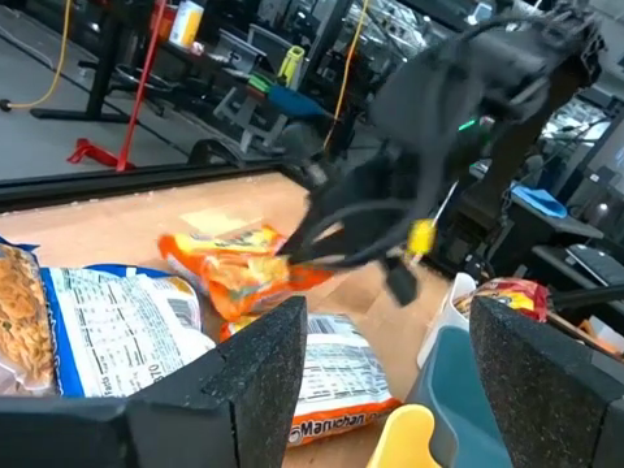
Judging by eye, the packet at (241, 272) is fifteen inches from the camera.
Measured from the camera, pixel (130, 304) is eleven inches away.
A straight line from the packet at (241, 272) to pixel (269, 268) would be one inch long.
Relative to the camera, pixel (329, 33) is deeper than pixel (148, 355) by one hundred fourteen inches.
Pixel (430, 72) lies at roughly eleven inches from the camera.
From where the picture was taken, pixel (199, 176) is about twenty-four inches away.
Pixel (269, 268) appears at a camera distance of fifteen inches.
